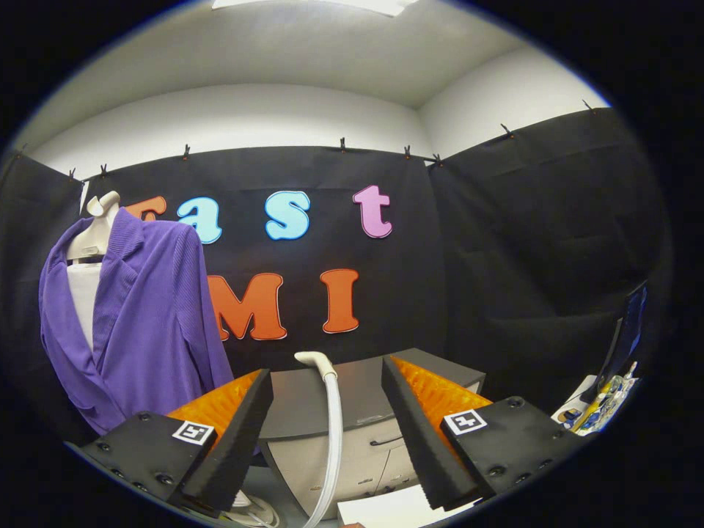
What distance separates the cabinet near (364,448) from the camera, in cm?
The camera is separated from the cabinet near (364,448) by 35 cm.
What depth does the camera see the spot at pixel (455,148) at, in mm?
Looking through the camera, the spot at pixel (455,148) is about 1655 mm away.
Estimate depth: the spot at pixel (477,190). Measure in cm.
Relative to the camera, the spot at pixel (477,190) sits at a depth of 114 cm.
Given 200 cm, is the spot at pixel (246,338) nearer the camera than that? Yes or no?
yes
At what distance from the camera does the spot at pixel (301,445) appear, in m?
The spot at pixel (301,445) appears at a camera distance of 0.30 m.
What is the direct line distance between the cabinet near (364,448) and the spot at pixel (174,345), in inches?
The spot at pixel (174,345) lies at a distance from the cabinet near (364,448) of about 17 in.
